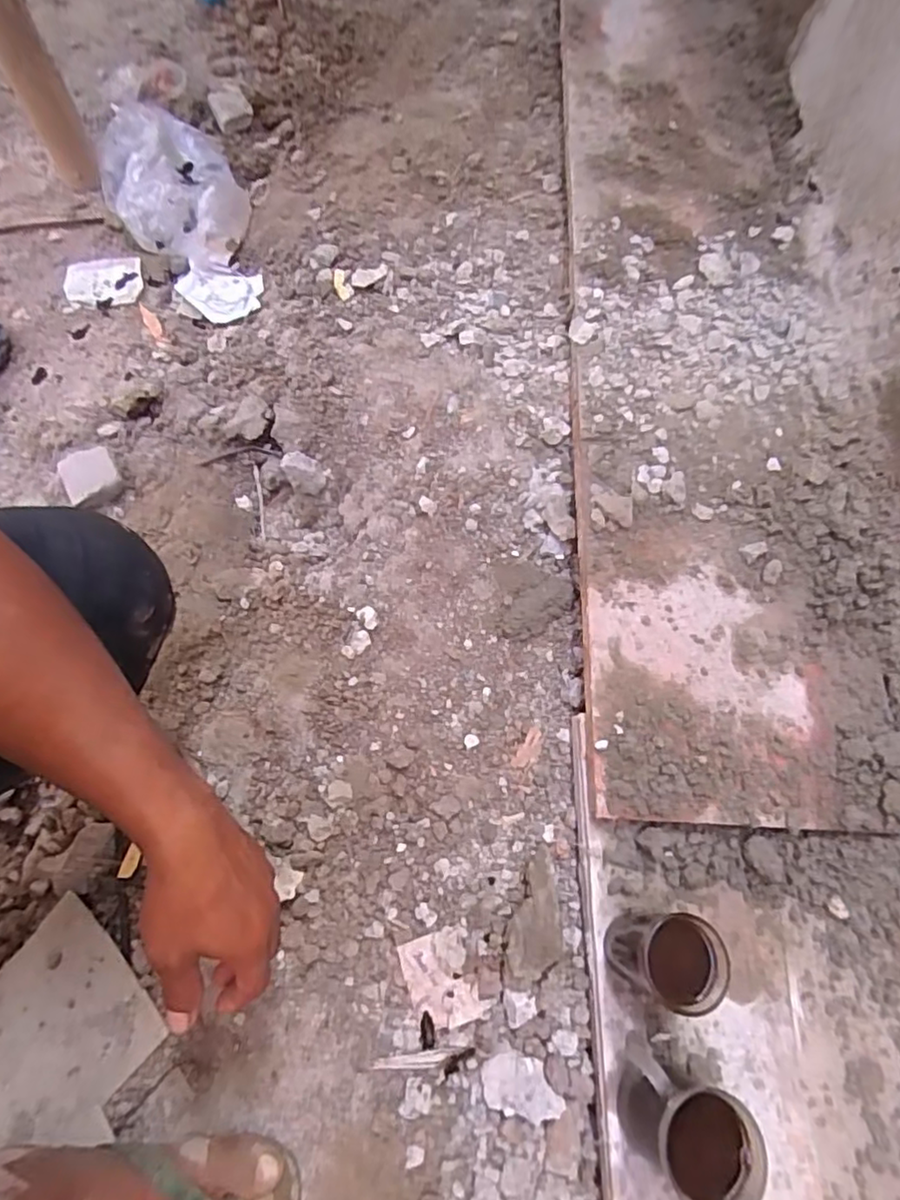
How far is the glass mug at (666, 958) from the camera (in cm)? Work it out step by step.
Endpoints: (606, 960), (730, 960)
Real size ≈ 9.9 cm
Size in pixels = 730 − 606 = 124 px
Focal length ≈ 610 px
Depth = focal length × real size / size in pixels = 610 × 9.9 / 124 = 48.7 cm
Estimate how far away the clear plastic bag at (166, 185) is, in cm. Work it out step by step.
Endpoints: (157, 105), (157, 255)
Real size ≈ 22.1 cm
Size in pixels = 255 − 105 = 150 px
Depth = focal length × real size / size in pixels = 610 × 22.1 / 150 = 89.9 cm
